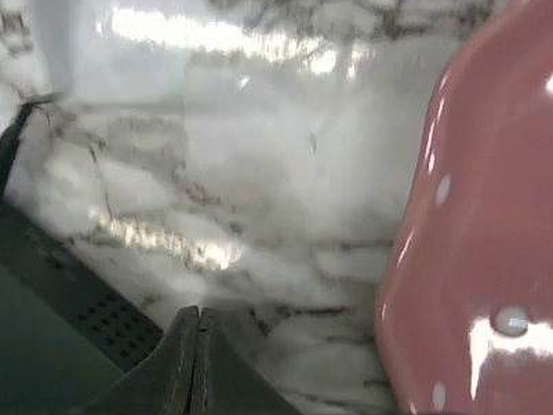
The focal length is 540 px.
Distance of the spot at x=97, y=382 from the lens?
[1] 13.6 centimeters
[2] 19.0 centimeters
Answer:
1
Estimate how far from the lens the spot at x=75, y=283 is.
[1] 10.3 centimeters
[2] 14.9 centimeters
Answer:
2
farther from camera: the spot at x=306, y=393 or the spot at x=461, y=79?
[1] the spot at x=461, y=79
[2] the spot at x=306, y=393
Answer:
2
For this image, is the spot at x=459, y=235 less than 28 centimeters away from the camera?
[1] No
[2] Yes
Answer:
2
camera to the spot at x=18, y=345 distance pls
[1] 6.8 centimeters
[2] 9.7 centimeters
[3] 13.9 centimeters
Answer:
3
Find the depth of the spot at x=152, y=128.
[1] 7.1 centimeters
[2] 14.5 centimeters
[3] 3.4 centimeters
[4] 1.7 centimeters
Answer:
2
